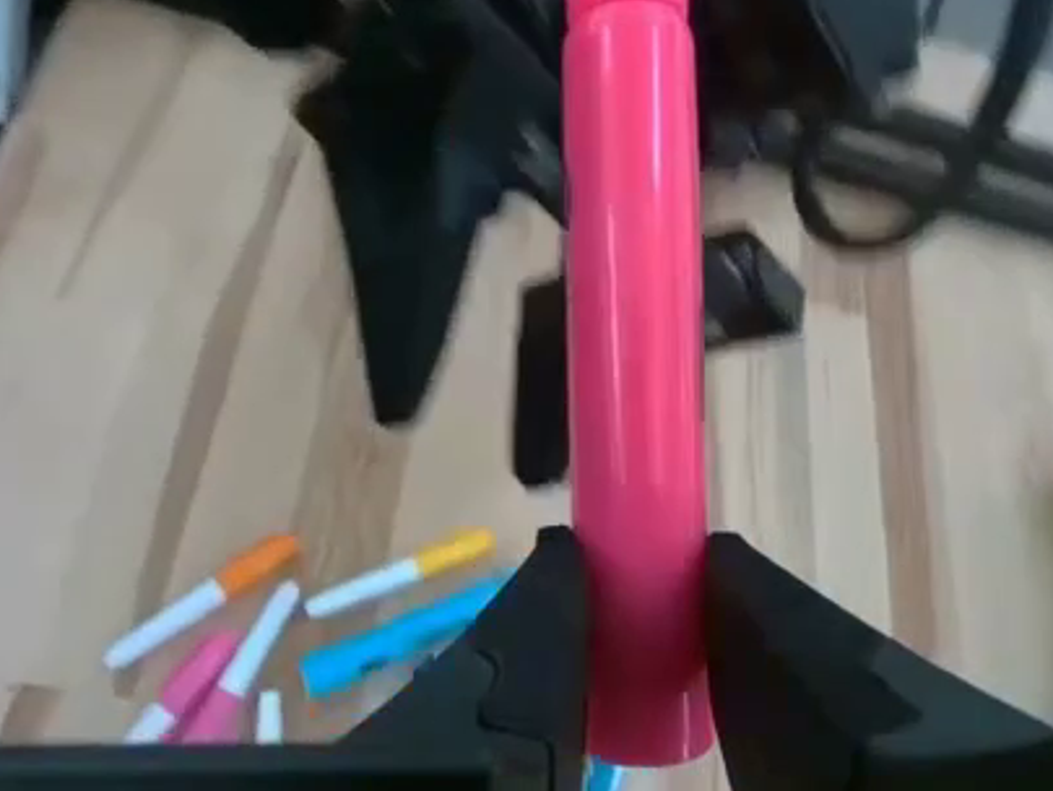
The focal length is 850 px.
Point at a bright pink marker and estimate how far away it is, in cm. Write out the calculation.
Pixel: (630, 74)
Opposite edges: (571, 354), (701, 351)
Apparent size = √((701 - 571)² + (354 - 351)²) = 130 px
Physical size ≈ 1.6 cm
Distance = focal length · physical size / apparent size = 850 · 1.6 / 130 = 10.5 cm
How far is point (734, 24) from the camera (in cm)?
18.5
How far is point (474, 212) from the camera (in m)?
0.17
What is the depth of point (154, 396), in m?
0.39
